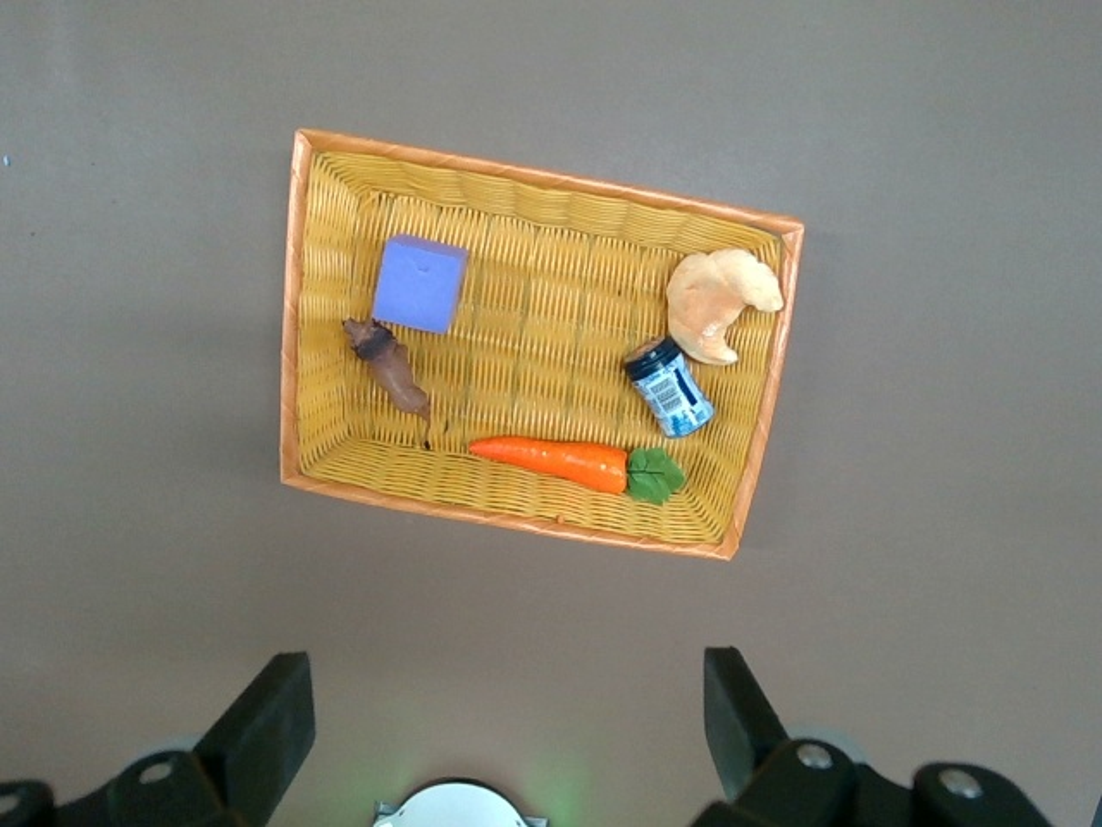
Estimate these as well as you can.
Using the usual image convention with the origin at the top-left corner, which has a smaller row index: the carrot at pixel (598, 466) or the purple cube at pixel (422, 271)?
the purple cube
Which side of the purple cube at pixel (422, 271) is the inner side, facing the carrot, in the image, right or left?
right
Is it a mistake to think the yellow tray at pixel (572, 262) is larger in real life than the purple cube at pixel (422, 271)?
no
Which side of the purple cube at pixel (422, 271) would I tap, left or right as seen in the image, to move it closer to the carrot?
left
